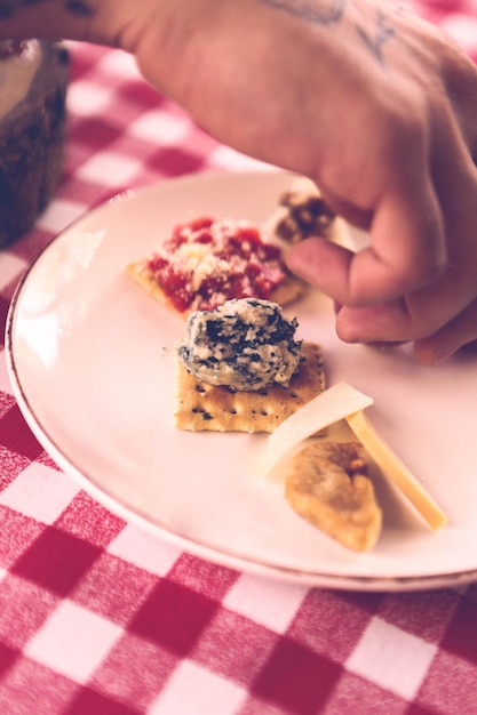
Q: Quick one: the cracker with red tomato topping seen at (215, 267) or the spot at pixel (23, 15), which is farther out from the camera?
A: the cracker with red tomato topping seen at (215, 267)
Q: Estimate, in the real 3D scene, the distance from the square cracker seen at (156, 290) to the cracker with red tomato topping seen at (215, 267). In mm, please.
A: 23 millimeters
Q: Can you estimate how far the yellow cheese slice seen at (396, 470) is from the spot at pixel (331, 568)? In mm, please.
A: 40 millimeters
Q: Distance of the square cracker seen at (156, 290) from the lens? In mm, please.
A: 453 millimeters
